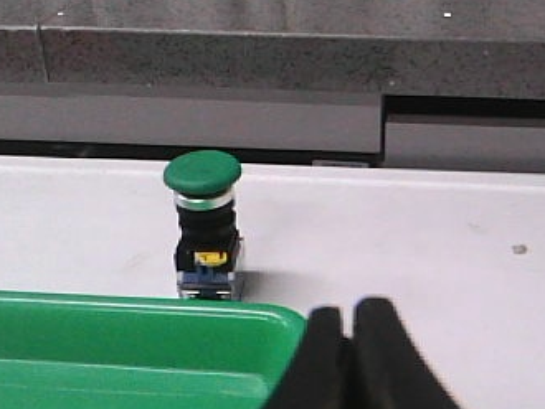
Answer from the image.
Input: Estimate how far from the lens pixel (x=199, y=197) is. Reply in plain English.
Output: 39.6 cm from the camera.
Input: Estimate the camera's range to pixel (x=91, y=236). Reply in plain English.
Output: Around 50.0 cm.
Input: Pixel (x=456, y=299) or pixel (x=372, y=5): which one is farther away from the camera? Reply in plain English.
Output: I'd go with pixel (x=372, y=5).
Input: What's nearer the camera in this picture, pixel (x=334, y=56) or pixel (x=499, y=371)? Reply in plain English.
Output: It's pixel (x=499, y=371).
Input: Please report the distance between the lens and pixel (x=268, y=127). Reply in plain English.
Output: 56.3 cm.
